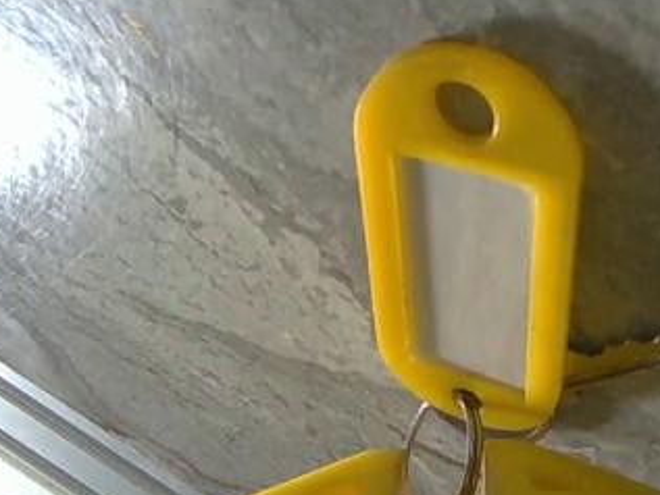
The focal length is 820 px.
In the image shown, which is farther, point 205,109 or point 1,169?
point 1,169

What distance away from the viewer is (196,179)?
0.099 metres

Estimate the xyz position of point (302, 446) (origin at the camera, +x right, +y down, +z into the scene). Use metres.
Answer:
(-0.004, 0.031, 0.133)

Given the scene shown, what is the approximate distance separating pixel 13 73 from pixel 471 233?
0.062m

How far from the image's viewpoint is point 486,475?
8.6cm

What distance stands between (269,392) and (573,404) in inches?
1.95

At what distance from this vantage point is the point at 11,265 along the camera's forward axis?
140mm

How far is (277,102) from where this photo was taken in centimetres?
8.3

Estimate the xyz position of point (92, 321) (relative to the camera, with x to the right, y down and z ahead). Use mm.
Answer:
(-38, 12, 139)

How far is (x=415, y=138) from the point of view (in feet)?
0.238

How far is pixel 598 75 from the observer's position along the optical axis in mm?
63

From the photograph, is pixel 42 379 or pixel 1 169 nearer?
pixel 1 169

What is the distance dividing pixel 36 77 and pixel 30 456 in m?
0.130

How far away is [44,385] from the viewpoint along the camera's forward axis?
17.0cm

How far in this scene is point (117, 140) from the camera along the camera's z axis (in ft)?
0.335

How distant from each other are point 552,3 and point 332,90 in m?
0.025

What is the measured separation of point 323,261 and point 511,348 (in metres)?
0.025

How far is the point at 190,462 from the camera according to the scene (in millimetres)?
160

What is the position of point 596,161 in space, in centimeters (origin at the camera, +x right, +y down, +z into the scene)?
(2.3, -0.7, 6.8)

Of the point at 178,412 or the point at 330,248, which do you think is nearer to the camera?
the point at 330,248

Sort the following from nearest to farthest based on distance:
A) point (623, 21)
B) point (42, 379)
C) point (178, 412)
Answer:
1. point (623, 21)
2. point (178, 412)
3. point (42, 379)

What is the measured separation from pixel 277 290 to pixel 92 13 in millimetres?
40

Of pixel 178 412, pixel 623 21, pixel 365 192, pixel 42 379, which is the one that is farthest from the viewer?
pixel 42 379
